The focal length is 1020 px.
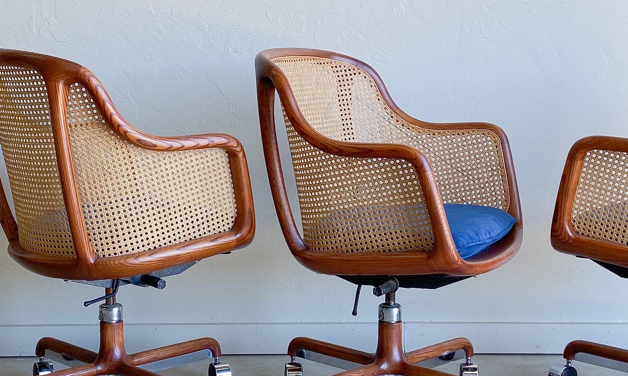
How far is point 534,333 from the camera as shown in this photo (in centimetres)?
340

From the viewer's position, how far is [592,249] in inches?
105

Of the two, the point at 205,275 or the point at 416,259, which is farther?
the point at 205,275

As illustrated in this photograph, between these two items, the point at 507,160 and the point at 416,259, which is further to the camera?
the point at 507,160

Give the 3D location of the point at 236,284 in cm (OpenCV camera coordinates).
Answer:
(-25, 31, 335)

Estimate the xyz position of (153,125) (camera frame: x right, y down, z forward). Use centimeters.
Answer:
(-52, -20, 327)

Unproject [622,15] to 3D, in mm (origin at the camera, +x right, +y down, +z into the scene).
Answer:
(988, -555, 3316)

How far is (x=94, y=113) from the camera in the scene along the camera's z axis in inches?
96.2

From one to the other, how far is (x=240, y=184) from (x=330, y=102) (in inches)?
17.6

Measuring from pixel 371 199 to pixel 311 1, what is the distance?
92cm

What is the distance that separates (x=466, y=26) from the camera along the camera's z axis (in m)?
3.31

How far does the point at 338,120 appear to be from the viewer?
3.03 meters

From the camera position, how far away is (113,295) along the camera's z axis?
2.77 meters

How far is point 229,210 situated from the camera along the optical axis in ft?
8.94

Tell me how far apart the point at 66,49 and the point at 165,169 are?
34.5 inches

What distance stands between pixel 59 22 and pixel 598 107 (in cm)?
175

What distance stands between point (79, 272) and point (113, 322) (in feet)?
1.12

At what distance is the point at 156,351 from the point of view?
2.87 metres

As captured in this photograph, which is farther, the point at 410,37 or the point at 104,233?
the point at 410,37

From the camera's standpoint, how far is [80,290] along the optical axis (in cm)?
331

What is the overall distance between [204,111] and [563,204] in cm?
118
